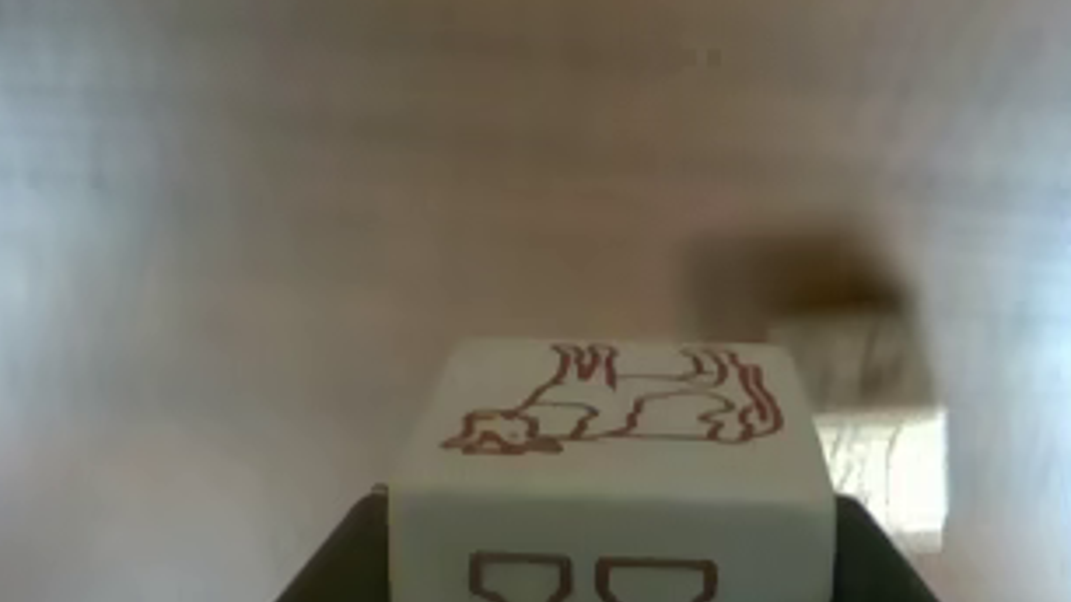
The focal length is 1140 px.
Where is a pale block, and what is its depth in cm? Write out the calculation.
Location: (607, 516)
Edge pixels: (393, 558), (831, 558)
Apparent size = 831 - 393 = 438 px
Actual size ≈ 3.0 cm
Depth = focal length * actual size / apparent size = 1140 * 3.0 / 438 = 7.8 cm
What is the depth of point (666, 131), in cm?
20.6
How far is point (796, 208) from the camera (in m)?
0.210
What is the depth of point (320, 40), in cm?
20.4
